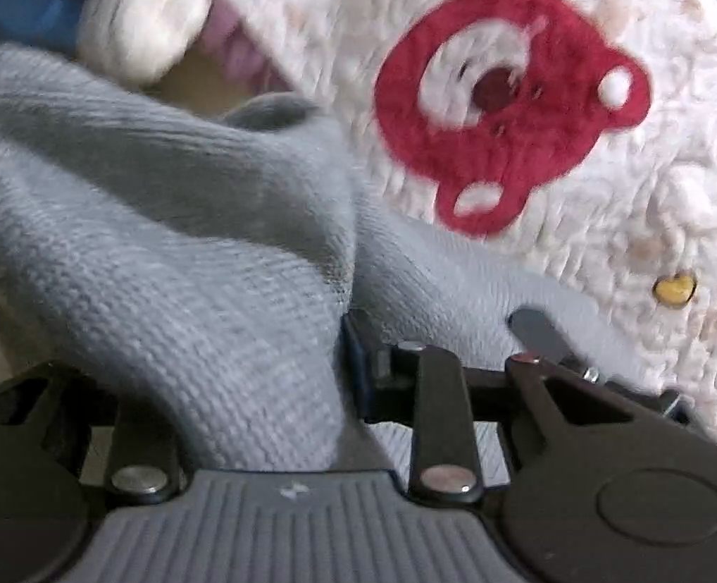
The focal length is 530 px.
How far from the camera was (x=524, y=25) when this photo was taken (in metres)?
0.412

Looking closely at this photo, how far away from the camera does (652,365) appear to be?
43.7 centimetres

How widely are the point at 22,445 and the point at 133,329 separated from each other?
1.04 inches

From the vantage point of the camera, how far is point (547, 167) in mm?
430

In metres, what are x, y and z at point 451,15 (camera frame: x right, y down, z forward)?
(0.090, -0.244, 0.426)

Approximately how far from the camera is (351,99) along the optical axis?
0.466 m

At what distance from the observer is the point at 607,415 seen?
84 mm

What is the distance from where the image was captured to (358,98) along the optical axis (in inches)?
18.33

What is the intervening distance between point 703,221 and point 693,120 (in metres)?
0.091

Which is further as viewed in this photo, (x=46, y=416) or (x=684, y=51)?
(x=684, y=51)

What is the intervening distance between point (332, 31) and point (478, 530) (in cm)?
47.8

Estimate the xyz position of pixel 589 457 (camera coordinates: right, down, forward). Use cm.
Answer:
(3.4, 2.5, 7.0)

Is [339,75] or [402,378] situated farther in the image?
[339,75]

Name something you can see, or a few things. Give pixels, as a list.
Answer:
- grey knitted garment (145, 206)

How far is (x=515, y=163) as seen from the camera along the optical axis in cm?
43.8

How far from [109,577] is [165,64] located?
0.426 metres

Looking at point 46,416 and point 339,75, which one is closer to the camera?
point 46,416

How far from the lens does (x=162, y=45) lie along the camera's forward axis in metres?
0.368
